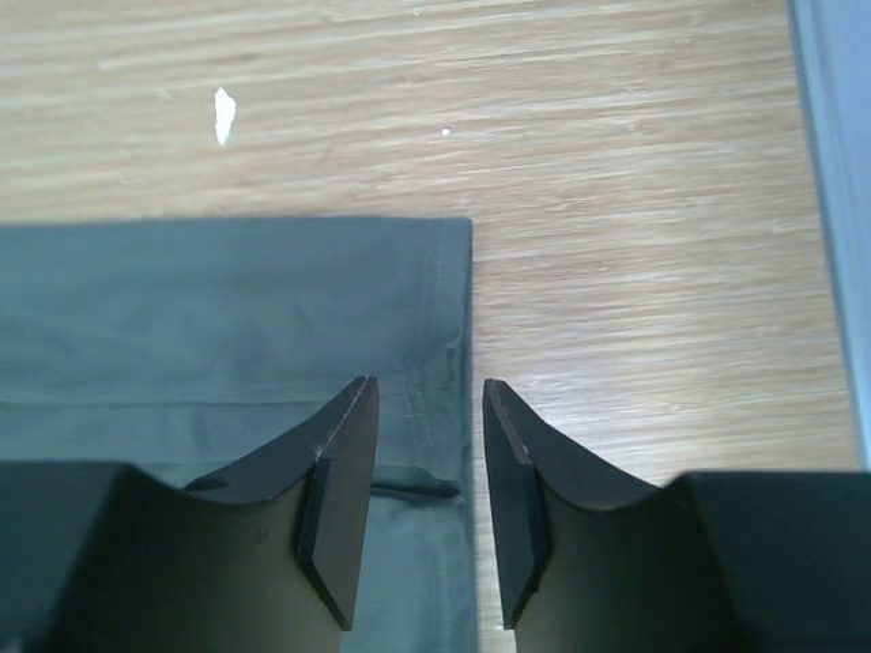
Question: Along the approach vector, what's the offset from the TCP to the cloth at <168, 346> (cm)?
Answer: Around 8.2 centimetres to go.

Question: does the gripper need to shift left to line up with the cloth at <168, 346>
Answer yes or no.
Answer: Yes.

